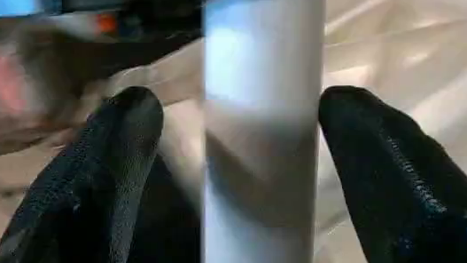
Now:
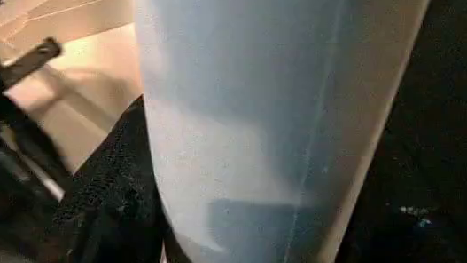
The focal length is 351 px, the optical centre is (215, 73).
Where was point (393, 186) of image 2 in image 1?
on the gripper
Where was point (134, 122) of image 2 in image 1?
on the gripper
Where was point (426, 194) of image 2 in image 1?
on the gripper
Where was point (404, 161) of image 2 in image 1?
on the gripper
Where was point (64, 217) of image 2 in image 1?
on the gripper
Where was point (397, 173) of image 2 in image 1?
on the gripper
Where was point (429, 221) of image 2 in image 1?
on the gripper
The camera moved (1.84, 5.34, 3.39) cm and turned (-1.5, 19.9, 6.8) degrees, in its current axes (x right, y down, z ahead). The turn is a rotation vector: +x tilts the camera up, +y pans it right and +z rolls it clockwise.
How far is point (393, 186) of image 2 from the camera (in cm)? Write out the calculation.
Match in image 1: it moves with the camera, so can't triangulate
Depth by eye ≈ 6.8 cm
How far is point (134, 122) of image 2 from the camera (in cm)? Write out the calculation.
Match in image 1: it moves with the camera, so can't triangulate
Depth by eye ≈ 8.3 cm
